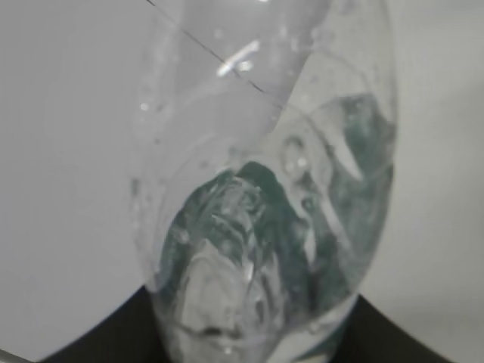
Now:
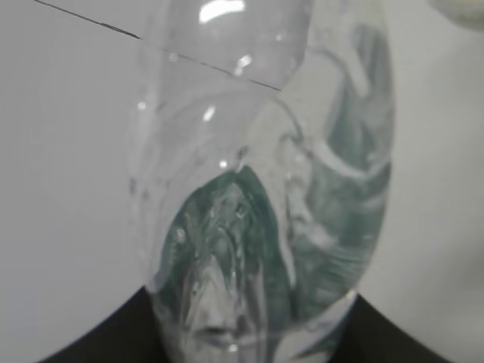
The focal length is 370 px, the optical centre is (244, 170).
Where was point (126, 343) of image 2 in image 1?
on the gripper
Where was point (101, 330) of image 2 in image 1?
on the gripper
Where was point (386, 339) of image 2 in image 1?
on the gripper
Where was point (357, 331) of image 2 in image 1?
on the gripper
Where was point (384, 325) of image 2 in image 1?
on the gripper
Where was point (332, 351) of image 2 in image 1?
on the gripper
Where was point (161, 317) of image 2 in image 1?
on the gripper
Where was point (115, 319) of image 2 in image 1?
on the gripper
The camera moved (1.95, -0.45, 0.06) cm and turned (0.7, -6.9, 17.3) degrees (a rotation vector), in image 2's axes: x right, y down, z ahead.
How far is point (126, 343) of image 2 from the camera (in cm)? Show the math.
Match in image 1: it moves with the camera, so can't triangulate
Estimated depth ≈ 6.9 cm
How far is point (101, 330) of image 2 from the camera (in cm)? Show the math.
Match in image 1: it moves with the camera, so can't triangulate
Estimated depth ≈ 7.4 cm
